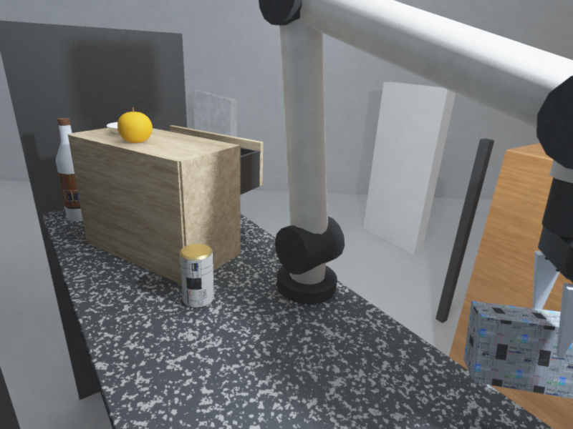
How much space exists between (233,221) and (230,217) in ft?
0.063

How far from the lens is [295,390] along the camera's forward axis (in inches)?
24.36

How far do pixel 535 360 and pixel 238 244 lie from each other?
2.257ft

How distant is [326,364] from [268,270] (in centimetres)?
32.6

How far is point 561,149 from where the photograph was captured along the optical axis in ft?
1.359

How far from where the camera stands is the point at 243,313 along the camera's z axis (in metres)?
0.794

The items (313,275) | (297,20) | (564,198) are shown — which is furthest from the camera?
(313,275)

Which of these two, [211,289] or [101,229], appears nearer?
[211,289]

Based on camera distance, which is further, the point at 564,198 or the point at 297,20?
the point at 297,20

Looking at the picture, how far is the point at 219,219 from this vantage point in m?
0.910

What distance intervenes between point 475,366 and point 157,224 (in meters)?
0.666

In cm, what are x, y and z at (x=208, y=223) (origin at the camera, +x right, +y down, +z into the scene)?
(-18.0, 2.1, 87.7)

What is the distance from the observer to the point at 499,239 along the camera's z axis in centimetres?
140.0

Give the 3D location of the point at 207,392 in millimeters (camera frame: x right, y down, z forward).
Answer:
(-126, 284, 607)

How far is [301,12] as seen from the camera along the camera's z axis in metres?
0.668

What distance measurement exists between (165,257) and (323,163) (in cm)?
42.0

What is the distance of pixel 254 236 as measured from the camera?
1126mm

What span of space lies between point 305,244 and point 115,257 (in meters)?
0.521

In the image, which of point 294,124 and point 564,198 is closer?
point 564,198

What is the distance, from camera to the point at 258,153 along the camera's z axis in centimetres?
102.4

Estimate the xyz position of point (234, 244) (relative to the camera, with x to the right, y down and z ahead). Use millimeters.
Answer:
(-135, 77, 991)

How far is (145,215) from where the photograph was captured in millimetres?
868

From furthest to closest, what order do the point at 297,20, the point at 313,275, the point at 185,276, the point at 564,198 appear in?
the point at 313,275, the point at 185,276, the point at 297,20, the point at 564,198
